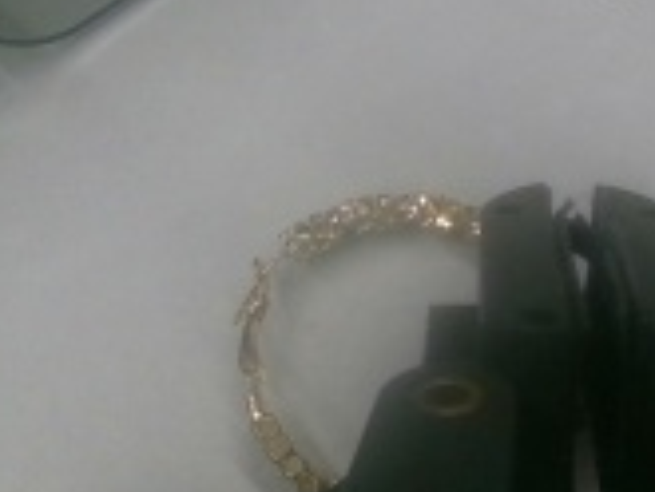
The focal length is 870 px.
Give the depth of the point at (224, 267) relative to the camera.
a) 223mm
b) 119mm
b)
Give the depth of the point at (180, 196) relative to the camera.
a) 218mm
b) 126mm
b)
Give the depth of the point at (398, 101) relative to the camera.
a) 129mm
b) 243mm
a)
